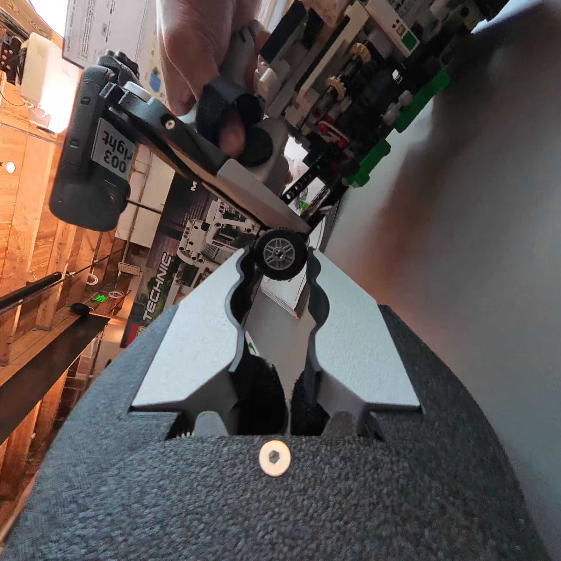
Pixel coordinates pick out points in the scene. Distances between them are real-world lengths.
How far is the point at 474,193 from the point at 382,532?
0.154 meters

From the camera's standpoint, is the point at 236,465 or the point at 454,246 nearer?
the point at 236,465

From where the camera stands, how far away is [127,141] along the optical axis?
204 mm

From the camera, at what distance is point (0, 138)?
3.082 m

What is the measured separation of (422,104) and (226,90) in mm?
111

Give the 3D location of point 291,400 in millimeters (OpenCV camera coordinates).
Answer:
(10, 112, 240)

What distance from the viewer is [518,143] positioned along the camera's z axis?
4.85 inches

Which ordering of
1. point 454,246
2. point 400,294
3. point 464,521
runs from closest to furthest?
point 464,521 → point 454,246 → point 400,294

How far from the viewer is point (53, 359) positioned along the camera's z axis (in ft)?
15.807

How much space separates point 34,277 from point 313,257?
20.063ft

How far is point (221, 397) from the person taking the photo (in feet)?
0.224

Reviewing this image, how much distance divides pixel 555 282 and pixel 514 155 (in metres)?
0.067

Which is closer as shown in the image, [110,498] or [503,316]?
[110,498]

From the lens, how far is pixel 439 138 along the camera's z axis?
0.563ft

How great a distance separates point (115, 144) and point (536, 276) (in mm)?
263

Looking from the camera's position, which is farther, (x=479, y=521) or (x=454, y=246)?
(x=454, y=246)

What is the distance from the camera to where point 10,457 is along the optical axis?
4787 millimetres

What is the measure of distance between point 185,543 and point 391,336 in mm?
70

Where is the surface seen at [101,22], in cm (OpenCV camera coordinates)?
(-34.1, -49.0, 48.6)

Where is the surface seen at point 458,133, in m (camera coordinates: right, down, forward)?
(0.109, -0.090, 0.158)

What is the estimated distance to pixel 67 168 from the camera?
0.574ft

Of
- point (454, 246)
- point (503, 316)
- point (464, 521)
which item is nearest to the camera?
point (464, 521)

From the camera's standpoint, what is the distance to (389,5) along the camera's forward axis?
12.6cm
